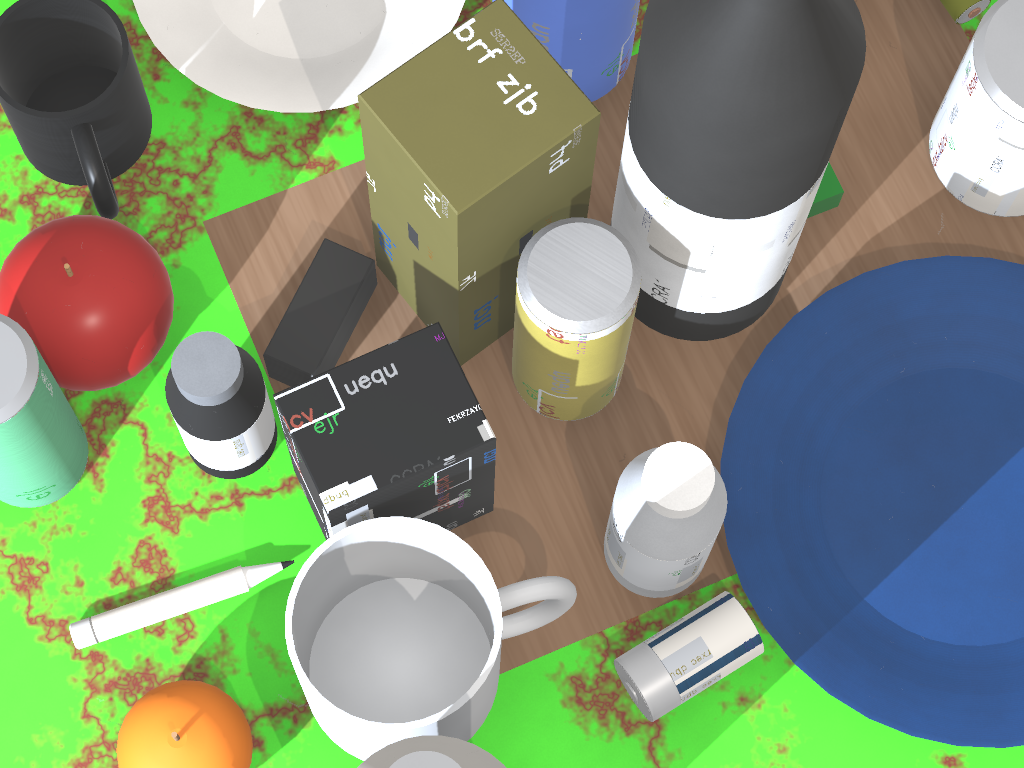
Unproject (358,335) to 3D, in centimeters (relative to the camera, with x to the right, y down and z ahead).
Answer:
(-7.4, -2.4, 106.2)

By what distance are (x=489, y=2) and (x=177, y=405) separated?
11.43 inches

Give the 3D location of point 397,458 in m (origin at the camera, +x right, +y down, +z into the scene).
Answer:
(-0.048, 0.031, 0.917)

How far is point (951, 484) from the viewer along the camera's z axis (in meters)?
1.040

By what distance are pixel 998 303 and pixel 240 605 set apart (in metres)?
0.389

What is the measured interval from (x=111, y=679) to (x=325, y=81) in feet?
1.023

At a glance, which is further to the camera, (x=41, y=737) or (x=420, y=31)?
(x=420, y=31)

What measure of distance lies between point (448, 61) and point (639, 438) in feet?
0.776

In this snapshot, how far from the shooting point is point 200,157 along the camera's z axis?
108.9cm

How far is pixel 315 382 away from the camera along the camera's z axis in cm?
92.7

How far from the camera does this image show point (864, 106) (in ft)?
3.623

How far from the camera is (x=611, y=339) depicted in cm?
94.7

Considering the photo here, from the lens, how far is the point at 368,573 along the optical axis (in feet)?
3.280

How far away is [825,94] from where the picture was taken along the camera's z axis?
837 millimetres

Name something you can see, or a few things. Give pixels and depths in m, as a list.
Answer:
- box (473, 170): 0.880 m
- mug (69, 75): 1.097 m

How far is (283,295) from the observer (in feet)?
3.502

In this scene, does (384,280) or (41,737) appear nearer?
(41,737)

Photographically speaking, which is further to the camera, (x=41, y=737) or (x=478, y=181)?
(x=41, y=737)
